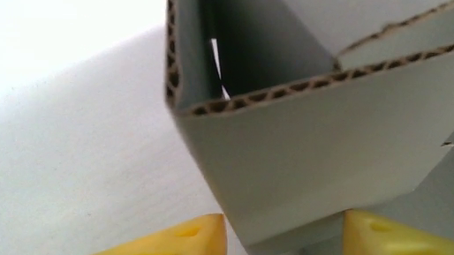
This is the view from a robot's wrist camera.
What horizontal-and-vertical displacement aligns the gripper with the paper box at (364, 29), in centimeters?
right by 1.3 cm, then up by 5.8 cm

